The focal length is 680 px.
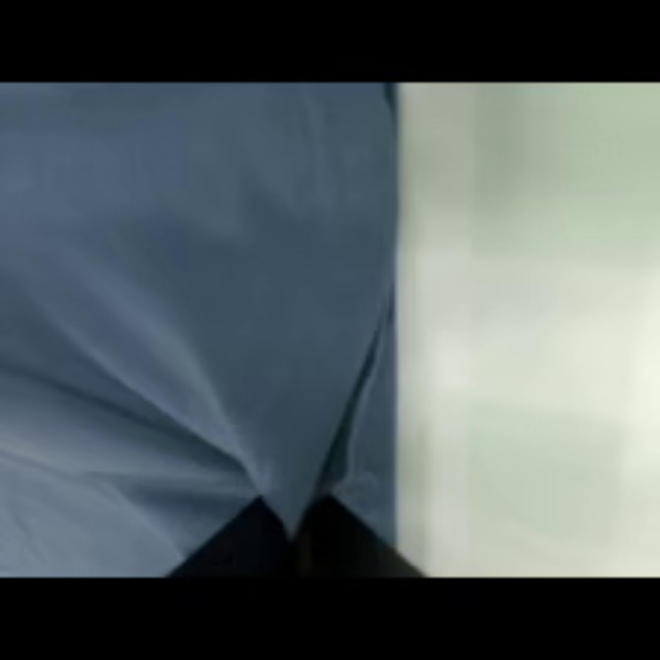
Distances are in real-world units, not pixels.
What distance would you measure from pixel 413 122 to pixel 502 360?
66 mm

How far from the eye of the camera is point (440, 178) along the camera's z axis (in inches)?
6.60

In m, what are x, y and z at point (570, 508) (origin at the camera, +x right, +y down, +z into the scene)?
(0.080, 0.040, 0.192)

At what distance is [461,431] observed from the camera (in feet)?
0.65

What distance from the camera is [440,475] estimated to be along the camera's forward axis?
21.1cm

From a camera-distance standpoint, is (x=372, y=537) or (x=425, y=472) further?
(x=425, y=472)

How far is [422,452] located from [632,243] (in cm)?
8.7

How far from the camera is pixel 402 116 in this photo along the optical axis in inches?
6.48

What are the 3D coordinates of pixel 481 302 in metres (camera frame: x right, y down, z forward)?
(0.051, -0.017, 0.177)

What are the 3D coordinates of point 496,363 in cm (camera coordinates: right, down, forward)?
(5.7, -0.1, 18.2)

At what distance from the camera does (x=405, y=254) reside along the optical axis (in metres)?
0.18

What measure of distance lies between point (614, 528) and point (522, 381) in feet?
0.16

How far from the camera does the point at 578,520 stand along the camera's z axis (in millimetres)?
192

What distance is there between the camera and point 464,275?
176mm

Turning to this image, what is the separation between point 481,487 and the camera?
0.672 feet

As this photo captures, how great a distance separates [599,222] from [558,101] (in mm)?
28

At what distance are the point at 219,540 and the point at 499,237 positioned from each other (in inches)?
3.90

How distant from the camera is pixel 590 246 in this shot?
156 millimetres

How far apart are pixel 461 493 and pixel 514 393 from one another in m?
0.04
